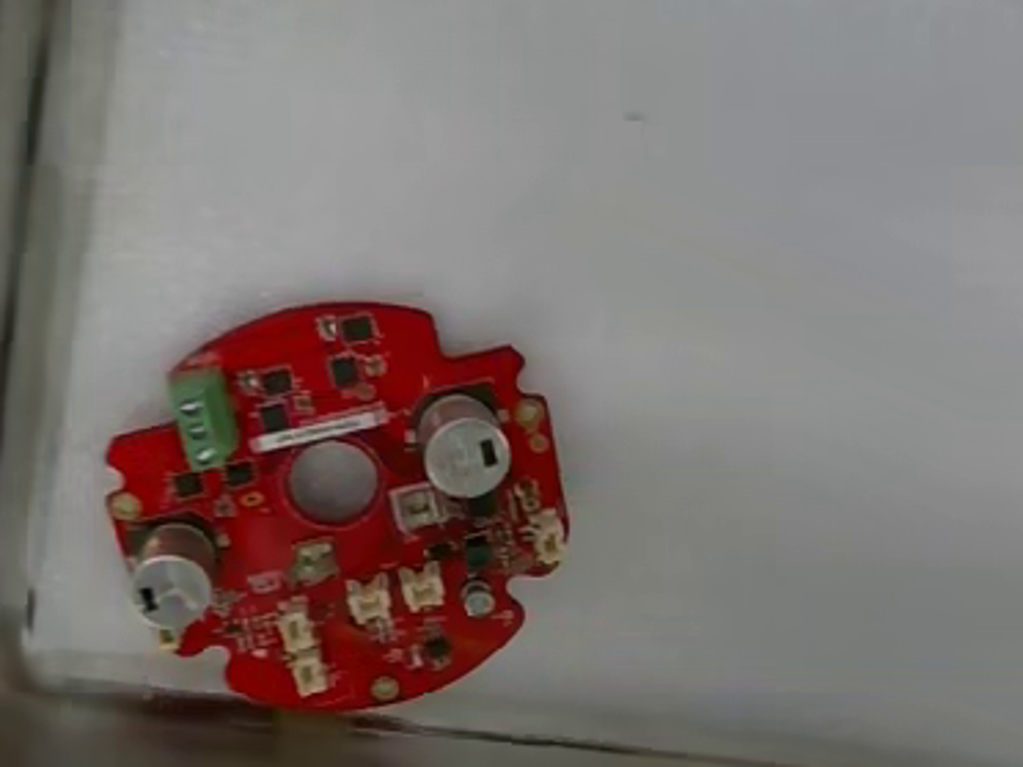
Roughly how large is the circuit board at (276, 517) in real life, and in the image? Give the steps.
True size ≈ 9.1 cm
Opposite edges: (119, 544), (556, 471)
Size in pixels = sqrt((556 - 119)^2 + (544 - 471)^2) = 443 px
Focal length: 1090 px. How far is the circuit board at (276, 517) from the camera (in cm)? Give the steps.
Depth = focal length * true size / size in pixels = 1090 * 9.1 / 443 = 22.4 cm
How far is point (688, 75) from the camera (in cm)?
20.2
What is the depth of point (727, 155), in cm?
20.9
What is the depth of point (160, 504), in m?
0.219
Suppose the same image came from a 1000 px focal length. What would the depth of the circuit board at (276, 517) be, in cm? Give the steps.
Depth = focal length * true size / size in pixels = 1000 * 9.1 / 443 = 20.5 cm
